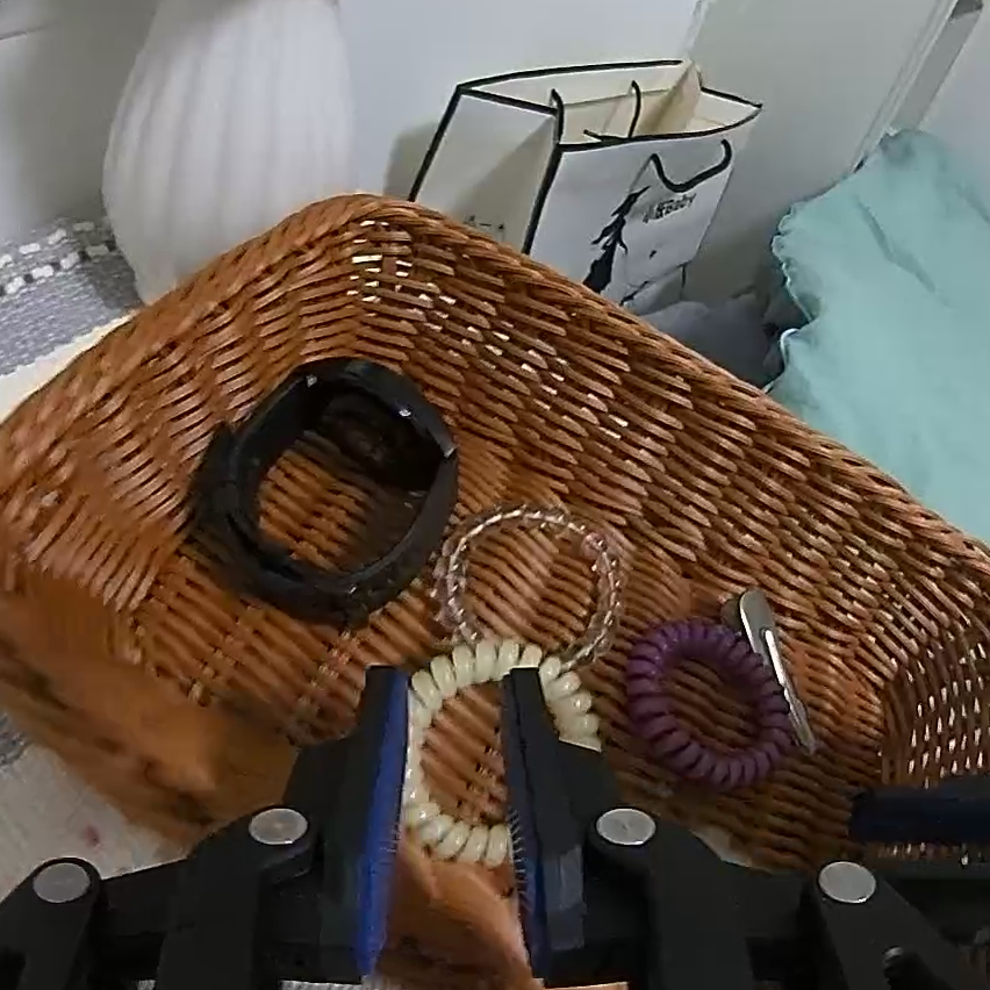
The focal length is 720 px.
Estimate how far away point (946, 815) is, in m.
0.129
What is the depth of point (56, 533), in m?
0.151
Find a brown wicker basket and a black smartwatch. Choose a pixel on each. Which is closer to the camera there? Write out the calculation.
Brown wicker basket: pixel (911, 646), depth ≈ 21.7 cm
Black smartwatch: pixel (374, 415), depth ≈ 19.1 cm
Compare the depths: 19.1 < 21.7
Closer: black smartwatch
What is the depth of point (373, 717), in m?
0.105
